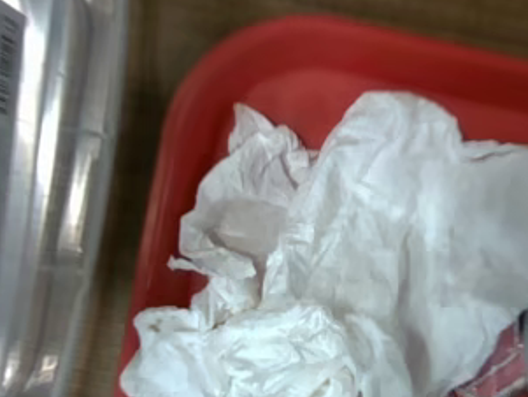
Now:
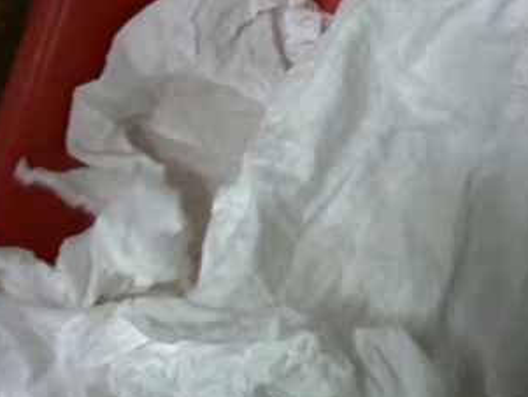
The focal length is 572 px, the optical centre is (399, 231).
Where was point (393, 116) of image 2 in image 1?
[355, 206]
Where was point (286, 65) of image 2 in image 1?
[294, 185]
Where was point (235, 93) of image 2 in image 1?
[266, 204]
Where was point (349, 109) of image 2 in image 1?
[329, 199]
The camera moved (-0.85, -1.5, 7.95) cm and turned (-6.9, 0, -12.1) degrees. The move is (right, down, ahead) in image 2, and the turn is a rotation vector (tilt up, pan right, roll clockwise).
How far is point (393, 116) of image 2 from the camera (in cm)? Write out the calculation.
Same point in image 1: (355, 206)
Lens distortion: small
Without the rotation = (355, 206) rotated by (6.9, 0, 12.1) degrees = (368, 128)
Shift in x = 368 - 393 = -25 px
Pixels from centre = 368 - 399 = -31 px
Depth = (focal length * move right - pixels from centre * move ahead) / shift = (572 * (-0.85) - (-31) * 7.95) / (-25) = (-486.2 - (-246.45)) / (-25) = -239.75 / (-25) = 9.6 cm
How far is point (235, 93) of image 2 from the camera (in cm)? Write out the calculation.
Same point in image 1: (266, 204)
Lens distortion: small
Without the rotation = (266, 204) rotated by (6.9, 0, 12.1) degrees = (280, 107)
Shift in x = 280 - 235 = 45 px
Pixels from centre = 280 - 399 = -119 px
Depth = (focal length * move right - pixels from centre * move ahead) / shift = (572 * (-0.85) - (-119) * 7.95) / 45 = (-486.2 - (-946.05)) / 45 = 459.85 / 45 = 10.2 cm
